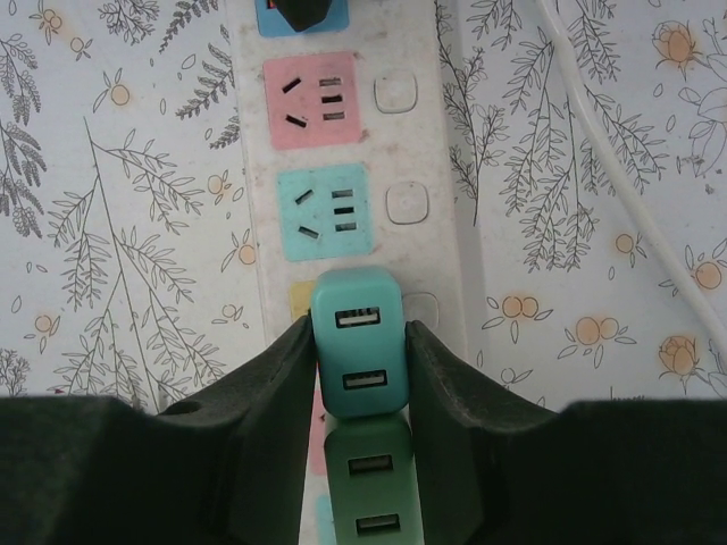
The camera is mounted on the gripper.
1. How far should the jaws open to grab the pink socket at pixel column 315, row 101? No need to be exact.
3 cm.
2. I need to know which of the round button and the teal plug is farther from the camera.
The round button.
3. quick check: the white power strip or the floral tabletop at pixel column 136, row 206 closer to cam?
The white power strip.
4. Find the true width of the teal socket at pixel column 325, row 212. No need to be exact.
3 cm.
